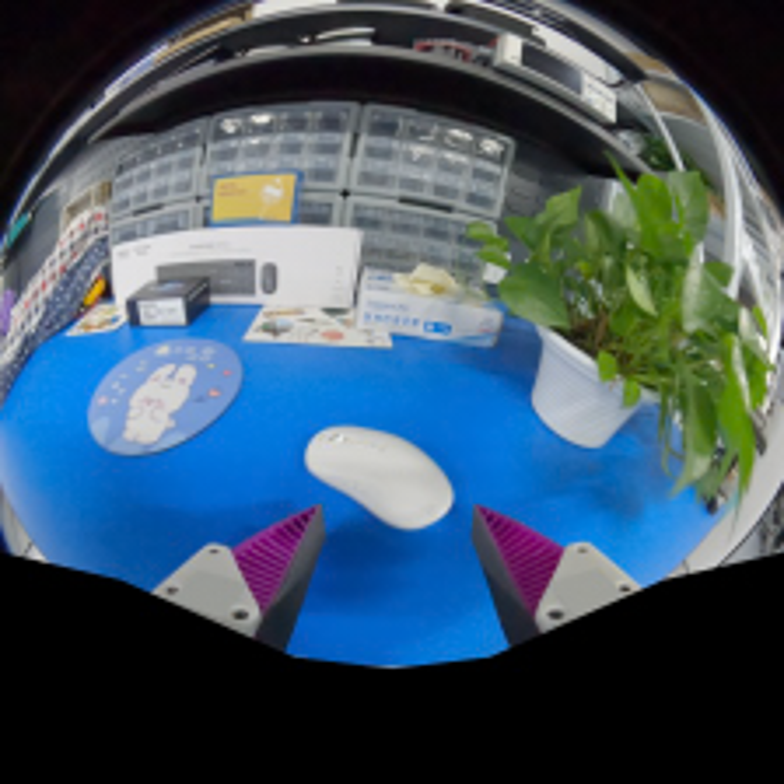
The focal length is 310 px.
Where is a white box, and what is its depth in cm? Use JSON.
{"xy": [383, 302], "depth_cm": 42.2}
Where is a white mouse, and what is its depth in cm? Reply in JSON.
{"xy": [386, 474], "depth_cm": 21.4}
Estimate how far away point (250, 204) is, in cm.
37.3
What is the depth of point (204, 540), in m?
0.162
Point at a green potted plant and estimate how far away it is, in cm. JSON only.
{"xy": [624, 306], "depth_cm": 22.0}
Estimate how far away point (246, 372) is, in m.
0.324
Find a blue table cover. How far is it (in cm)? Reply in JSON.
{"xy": [379, 593], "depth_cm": 16.3}
